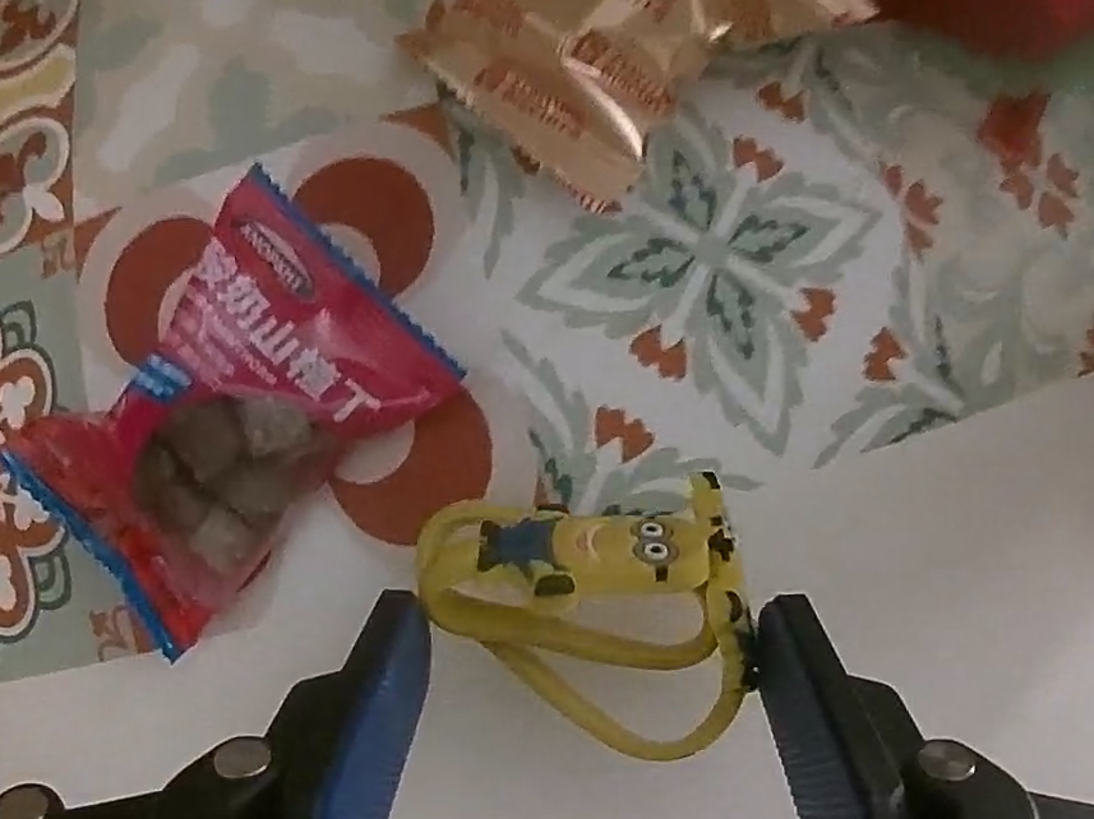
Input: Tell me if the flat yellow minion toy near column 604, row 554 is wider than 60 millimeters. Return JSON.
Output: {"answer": false}
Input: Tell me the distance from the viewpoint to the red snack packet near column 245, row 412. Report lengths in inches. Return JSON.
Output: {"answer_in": 5}
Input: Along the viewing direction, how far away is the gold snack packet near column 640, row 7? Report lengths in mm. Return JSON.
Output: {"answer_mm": 135}
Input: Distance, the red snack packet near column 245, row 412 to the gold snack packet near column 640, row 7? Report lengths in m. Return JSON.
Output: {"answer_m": 0.10}
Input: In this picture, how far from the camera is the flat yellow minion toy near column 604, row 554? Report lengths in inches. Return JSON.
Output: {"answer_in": 4}
